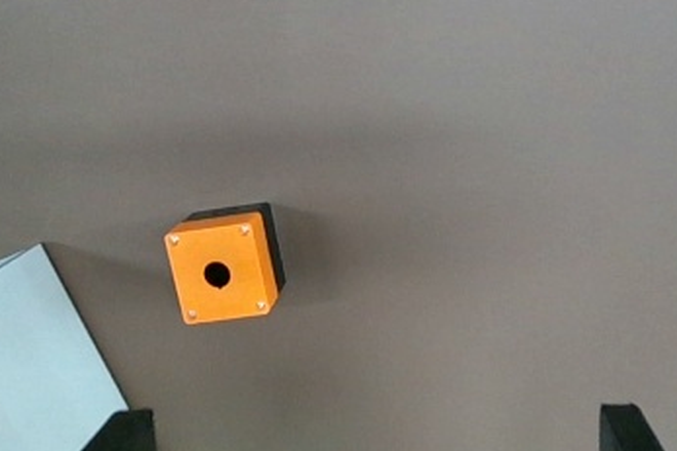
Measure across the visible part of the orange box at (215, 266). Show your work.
Physical size ~ 8.6 cm
Opposite edges: (175, 275), (280, 254)
Apparent size = sqrt((280 - 175)**2 + (275 - 254)**2) = 107 px
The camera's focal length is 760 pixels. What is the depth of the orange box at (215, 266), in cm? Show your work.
Depth = focal length * physical size / apparent size = 760 * 8.6 / 107 = 61.1 cm
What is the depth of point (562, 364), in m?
0.668
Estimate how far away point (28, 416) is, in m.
0.555
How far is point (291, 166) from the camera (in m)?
0.642
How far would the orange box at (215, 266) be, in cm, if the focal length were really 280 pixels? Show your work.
Depth = focal length * physical size / apparent size = 280 * 8.6 / 107 = 22.5 cm
